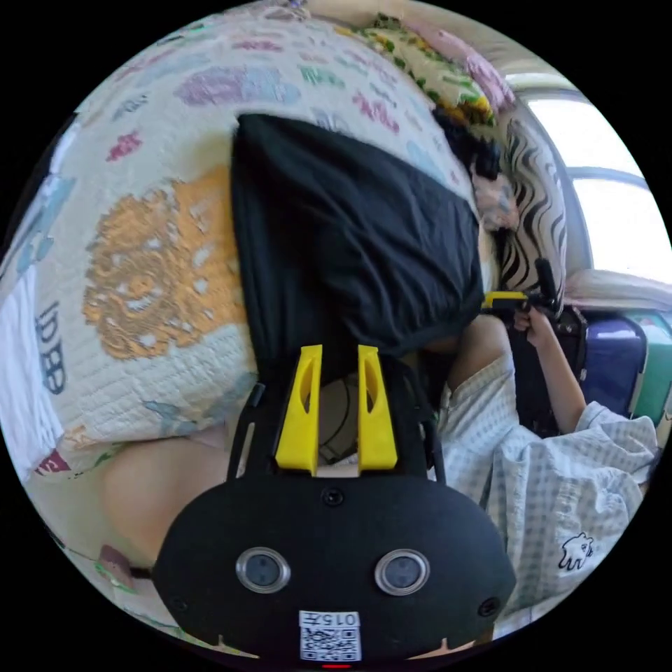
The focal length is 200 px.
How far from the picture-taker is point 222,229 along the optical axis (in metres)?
0.164

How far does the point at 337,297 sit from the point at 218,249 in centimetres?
14.1

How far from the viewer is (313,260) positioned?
21.2 cm

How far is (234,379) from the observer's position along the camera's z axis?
0.612 ft

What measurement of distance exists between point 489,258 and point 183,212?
2.945 ft

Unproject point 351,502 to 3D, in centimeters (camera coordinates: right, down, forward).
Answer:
(0.3, 4.4, 4.4)

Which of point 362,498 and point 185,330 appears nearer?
point 362,498

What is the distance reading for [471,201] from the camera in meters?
0.510

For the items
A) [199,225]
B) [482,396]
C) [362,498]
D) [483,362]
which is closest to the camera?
[362,498]

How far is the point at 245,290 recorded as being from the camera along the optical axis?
7.01 inches

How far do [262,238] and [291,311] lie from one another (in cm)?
8.5

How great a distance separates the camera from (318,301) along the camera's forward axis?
0.223 metres

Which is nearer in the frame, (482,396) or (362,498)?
(362,498)

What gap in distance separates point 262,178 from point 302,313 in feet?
0.551

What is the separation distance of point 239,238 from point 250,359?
12.6 cm

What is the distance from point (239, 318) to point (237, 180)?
0.155 meters

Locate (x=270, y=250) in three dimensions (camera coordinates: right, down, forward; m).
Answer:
(-0.073, -0.099, 0.187)

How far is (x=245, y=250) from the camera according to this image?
0.171 m

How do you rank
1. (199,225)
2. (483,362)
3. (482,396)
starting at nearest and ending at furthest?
(199,225), (482,396), (483,362)

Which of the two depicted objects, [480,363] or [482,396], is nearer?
[482,396]

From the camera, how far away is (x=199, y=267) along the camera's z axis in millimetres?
157

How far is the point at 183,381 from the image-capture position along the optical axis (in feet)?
0.506

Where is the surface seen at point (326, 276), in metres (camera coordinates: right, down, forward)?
(-0.015, -0.077, 0.215)
